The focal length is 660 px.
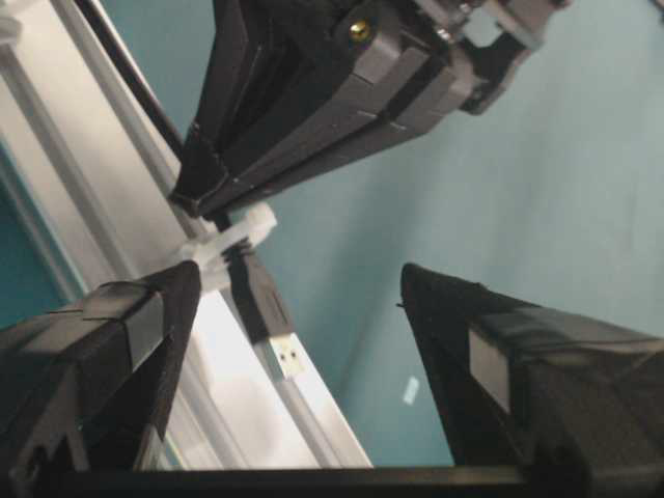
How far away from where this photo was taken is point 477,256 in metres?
0.327

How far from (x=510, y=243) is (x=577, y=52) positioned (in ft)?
0.568

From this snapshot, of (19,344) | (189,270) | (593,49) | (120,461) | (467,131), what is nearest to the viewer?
(19,344)

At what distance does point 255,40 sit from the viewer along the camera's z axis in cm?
15.9

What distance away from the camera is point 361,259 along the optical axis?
0.292m

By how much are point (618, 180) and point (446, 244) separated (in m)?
0.156

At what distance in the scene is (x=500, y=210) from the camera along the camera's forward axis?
0.347 metres

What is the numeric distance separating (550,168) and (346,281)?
16.4 cm

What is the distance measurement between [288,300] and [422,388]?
0.070 m

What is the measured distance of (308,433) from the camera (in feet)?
0.729

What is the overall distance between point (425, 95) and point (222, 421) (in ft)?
0.386

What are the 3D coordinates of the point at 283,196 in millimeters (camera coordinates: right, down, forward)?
(-15, -22, 285)

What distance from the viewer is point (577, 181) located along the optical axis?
386 millimetres

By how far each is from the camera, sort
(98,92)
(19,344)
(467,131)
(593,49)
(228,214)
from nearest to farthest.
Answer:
(19,344) → (228,214) → (98,92) → (467,131) → (593,49)

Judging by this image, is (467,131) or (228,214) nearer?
(228,214)

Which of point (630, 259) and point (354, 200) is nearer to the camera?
point (354, 200)

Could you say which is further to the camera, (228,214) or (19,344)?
(228,214)

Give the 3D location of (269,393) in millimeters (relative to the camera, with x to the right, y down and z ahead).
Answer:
(-17, 49, 220)

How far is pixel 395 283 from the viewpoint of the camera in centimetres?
29.7

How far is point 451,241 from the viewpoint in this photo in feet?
1.059

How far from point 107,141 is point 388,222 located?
5.33 inches

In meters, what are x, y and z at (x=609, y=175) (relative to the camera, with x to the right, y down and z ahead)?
(0.177, -0.044, 0.404)

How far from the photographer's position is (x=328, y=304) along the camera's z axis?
27.6 cm
